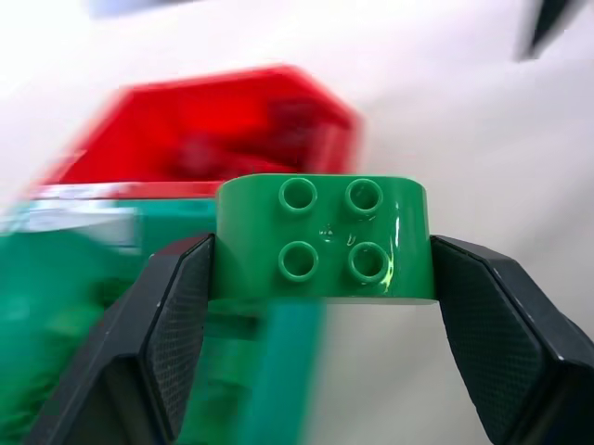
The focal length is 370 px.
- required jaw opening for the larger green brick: 3.1cm
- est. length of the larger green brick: 5.6cm
